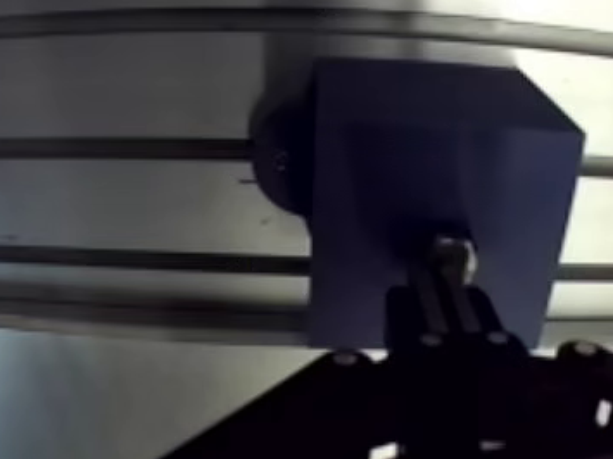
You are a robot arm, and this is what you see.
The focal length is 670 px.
the slotted counter located at (19, 69)–the blue block located at (425, 157) distance:
15.9 cm.
the spot at (199, 75) ↔ the spot at (154, 16) distance:
2.8 cm.
the slotted counter located at (19, 69) depth:
23.2 cm.
camera range to the blue block located at (425, 157):
17.3 cm.
closer: the spot at (87, 432) or the spot at (116, 21):
The spot at (116, 21).
the spot at (76, 213) range from camera:
26.1 cm.
the spot at (199, 75) camera depth:
23.3 cm.
the spot at (494, 31) to the spot at (87, 432) straight line:
26.0 cm.
